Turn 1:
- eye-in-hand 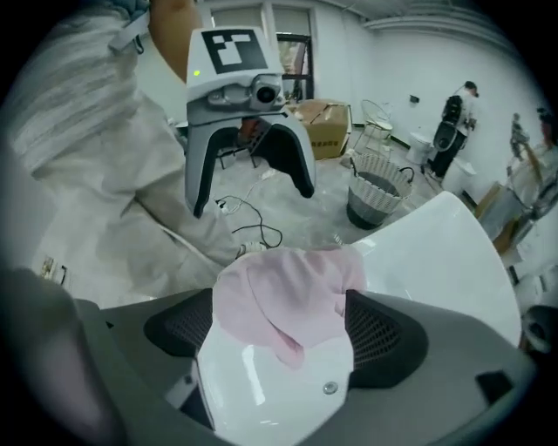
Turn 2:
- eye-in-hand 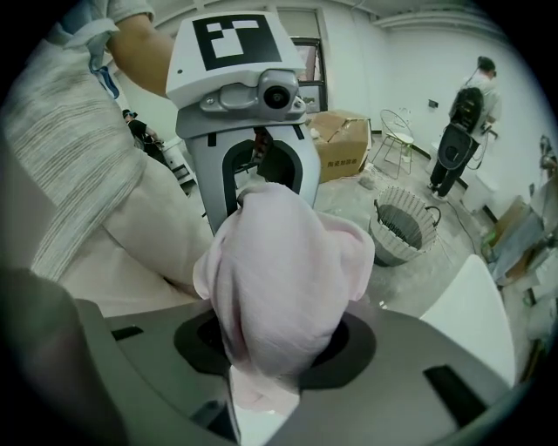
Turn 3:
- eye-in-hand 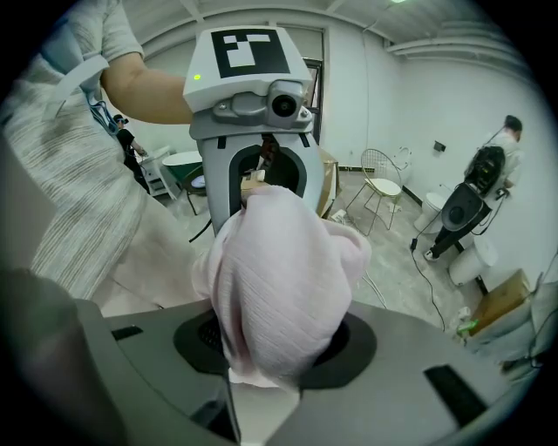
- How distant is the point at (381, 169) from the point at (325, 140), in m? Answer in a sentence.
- It comes to 1.115 m.
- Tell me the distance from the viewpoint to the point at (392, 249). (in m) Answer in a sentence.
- Its depth is about 1.104 m.
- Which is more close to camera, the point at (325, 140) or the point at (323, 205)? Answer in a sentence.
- The point at (323, 205) is closest.
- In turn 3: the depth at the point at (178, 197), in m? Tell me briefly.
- Estimated at 1.909 m.
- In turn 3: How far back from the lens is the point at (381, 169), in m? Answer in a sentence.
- It's about 1.777 m away.
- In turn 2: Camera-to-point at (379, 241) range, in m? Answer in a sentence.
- The depth is 0.623 m.
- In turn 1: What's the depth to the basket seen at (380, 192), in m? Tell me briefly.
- Looks like 0.552 m.
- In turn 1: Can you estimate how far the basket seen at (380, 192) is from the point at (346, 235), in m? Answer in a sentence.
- They're about 0.418 m apart.
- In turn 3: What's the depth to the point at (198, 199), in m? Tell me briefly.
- About 1.813 m from the camera.
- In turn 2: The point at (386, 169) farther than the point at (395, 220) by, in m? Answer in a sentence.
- I'd say 0.643 m.
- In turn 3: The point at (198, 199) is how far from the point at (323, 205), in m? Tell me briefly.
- Approximately 1.760 m.
